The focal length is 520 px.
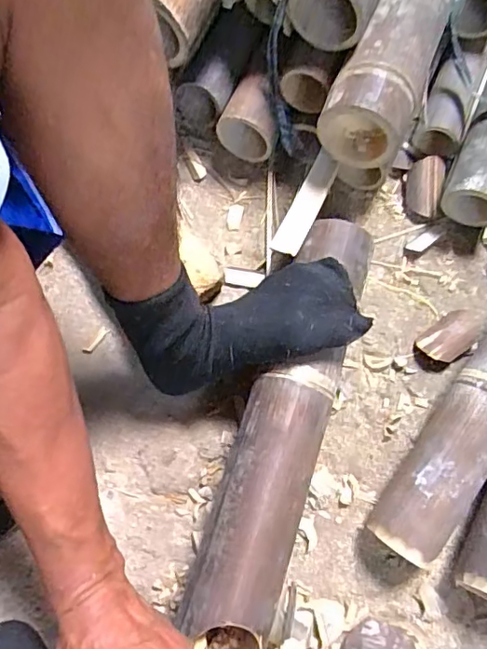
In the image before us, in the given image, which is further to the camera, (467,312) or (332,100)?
(467,312)

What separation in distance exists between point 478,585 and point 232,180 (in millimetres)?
512

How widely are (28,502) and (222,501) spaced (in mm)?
177

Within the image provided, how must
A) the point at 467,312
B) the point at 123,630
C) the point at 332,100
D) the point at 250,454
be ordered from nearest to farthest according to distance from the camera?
1. the point at 123,630
2. the point at 250,454
3. the point at 332,100
4. the point at 467,312

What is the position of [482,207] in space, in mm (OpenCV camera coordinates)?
(258, -120, 572)

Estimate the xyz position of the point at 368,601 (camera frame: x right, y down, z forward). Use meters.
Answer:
(0.124, 0.278, 0.490)

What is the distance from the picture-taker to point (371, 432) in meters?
0.55

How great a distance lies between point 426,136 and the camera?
61.9 centimetres

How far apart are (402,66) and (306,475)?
38.9 centimetres

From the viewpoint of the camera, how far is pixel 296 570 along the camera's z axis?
1.656ft

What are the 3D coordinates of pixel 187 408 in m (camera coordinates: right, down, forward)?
(-0.062, 0.099, 0.572)

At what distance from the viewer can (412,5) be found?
53.0 centimetres

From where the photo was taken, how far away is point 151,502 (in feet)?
1.76

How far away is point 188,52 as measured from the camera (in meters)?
0.53

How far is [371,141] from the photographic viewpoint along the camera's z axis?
1.818 feet

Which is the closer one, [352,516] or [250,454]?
[250,454]

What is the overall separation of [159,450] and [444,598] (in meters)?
0.32

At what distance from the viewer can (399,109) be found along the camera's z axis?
49.7 cm

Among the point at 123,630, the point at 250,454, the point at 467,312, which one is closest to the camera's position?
the point at 123,630

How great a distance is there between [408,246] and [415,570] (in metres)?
0.35

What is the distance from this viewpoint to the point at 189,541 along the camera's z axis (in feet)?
1.71

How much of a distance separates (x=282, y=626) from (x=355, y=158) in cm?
47.5
